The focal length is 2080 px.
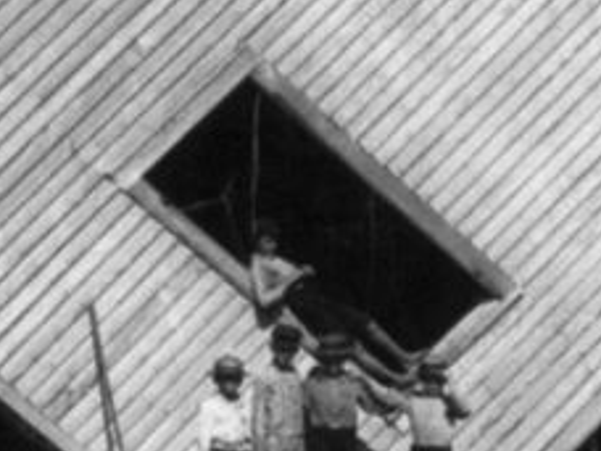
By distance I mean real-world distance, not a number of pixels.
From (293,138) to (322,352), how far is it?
7.49 ft

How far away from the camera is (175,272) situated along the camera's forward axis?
16623 mm

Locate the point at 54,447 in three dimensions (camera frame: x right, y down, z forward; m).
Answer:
(-1.89, 1.70, 16.09)

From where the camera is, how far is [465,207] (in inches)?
679

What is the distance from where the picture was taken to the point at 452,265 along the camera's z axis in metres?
17.8

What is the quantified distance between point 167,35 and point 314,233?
8.79 ft

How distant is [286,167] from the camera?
18.1m

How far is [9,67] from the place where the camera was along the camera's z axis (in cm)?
1636

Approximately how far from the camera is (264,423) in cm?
1602

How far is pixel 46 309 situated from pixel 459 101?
3.86m

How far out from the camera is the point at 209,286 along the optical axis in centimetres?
1670

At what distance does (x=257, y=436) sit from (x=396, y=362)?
1740 millimetres

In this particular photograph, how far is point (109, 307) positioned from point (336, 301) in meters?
2.00

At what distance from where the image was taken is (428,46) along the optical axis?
1730 cm

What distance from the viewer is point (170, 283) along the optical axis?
16.6 meters

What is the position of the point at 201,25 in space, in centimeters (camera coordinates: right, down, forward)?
(-80, -163, 1685)

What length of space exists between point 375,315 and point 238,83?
331 centimetres

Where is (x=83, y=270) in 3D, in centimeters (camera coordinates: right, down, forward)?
(-171, 35, 1639)
